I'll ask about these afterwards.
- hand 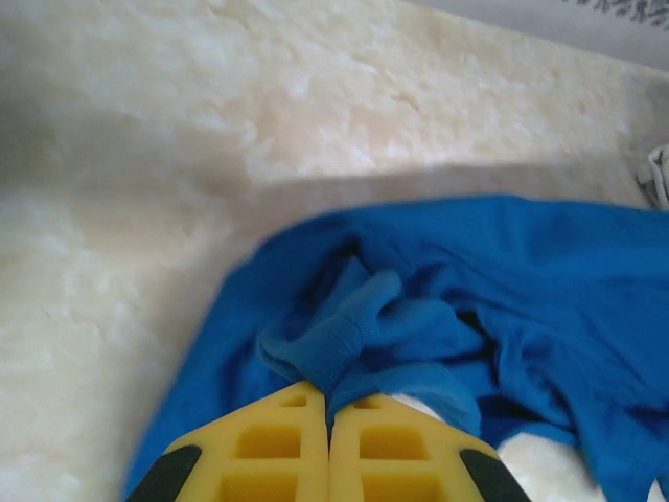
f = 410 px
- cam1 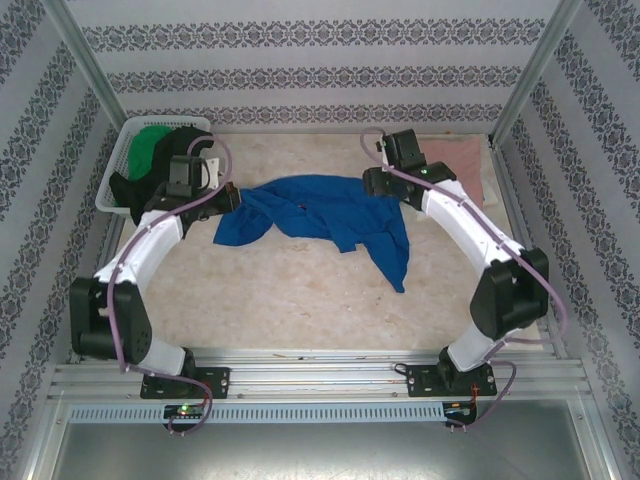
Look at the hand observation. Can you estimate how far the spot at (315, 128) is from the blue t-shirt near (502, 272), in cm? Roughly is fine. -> 18 cm
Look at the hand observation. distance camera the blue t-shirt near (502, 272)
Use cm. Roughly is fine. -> 30 cm
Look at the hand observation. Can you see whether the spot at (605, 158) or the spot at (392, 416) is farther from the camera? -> The spot at (605, 158)
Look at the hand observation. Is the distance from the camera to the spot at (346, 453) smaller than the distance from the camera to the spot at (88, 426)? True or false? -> True
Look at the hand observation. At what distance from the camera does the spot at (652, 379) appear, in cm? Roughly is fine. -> 31 cm
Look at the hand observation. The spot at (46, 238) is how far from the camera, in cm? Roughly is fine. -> 23 cm
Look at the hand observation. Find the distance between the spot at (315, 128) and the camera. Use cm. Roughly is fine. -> 32 cm
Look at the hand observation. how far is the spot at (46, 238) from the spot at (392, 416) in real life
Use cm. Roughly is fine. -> 24 cm
